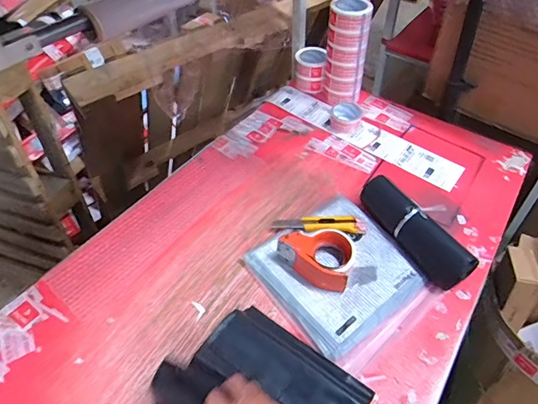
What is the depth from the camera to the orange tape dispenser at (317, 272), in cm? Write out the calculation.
Edges: (277, 250), (354, 250)
True span across the view ≈ 14.8 cm
Apparent span = 354 − 277 = 77 px
Focal length ≈ 410 px
Distance = focal length × true span / apparent span = 410 × 14.8 / 77 = 78.8 cm
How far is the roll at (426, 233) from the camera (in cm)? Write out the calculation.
Edges: (363, 186), (465, 279)
True span across the view ≈ 28.5 cm
Apparent span = √((465 − 363)² + (279 − 186)²) = 138 px
Distance = focal length × true span / apparent span = 410 × 28.5 / 138 = 84.7 cm
